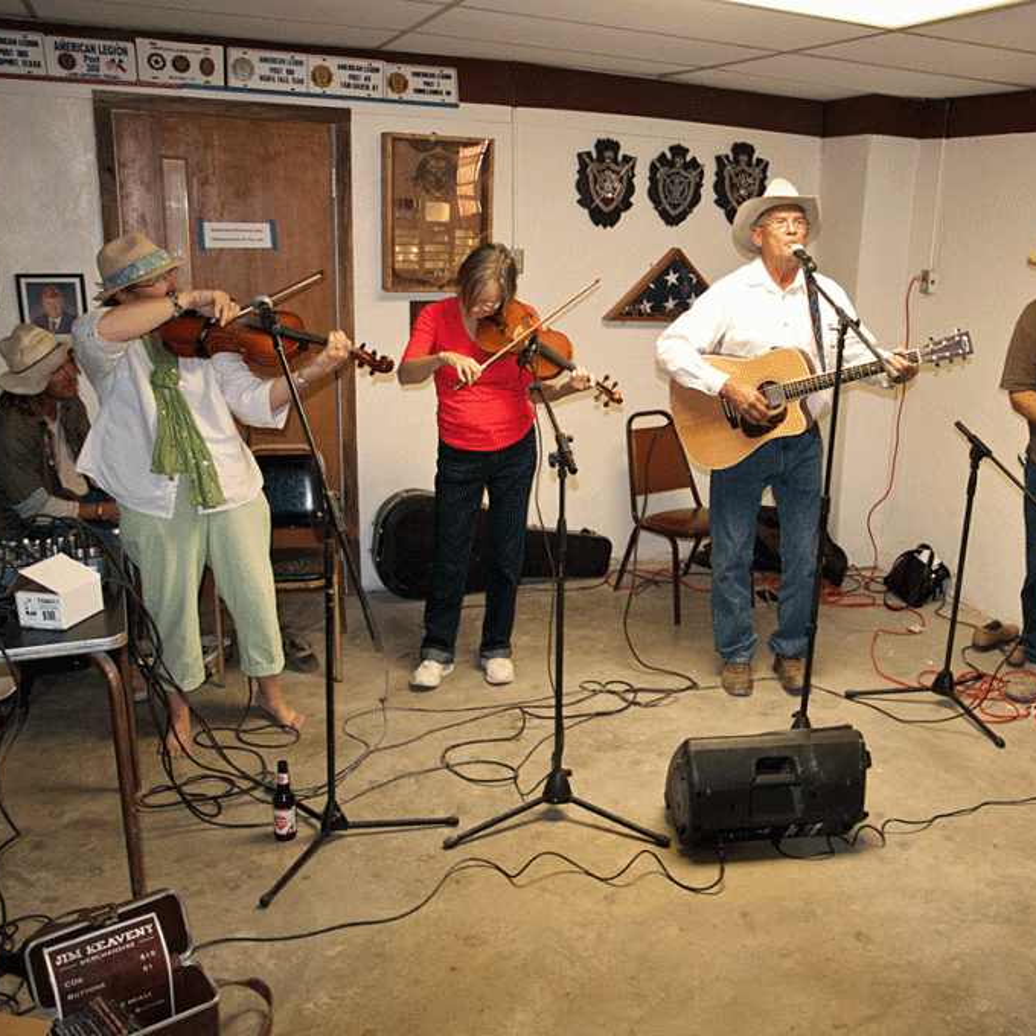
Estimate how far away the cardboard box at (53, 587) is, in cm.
244.1
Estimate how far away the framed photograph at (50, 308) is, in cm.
427.0
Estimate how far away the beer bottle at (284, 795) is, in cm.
291.8
